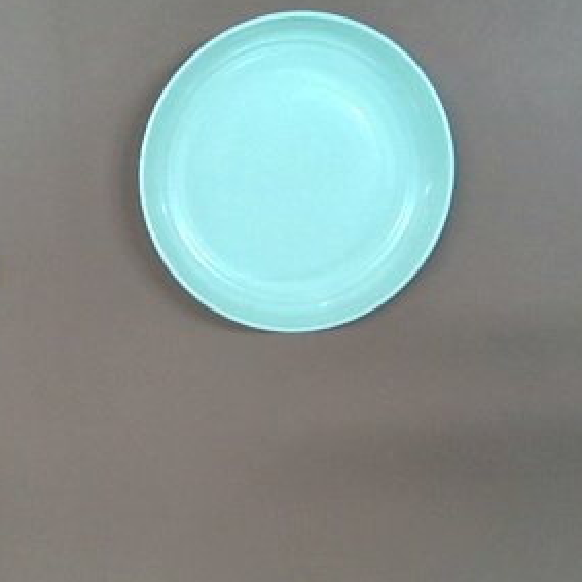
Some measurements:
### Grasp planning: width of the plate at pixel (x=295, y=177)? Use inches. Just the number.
7.7

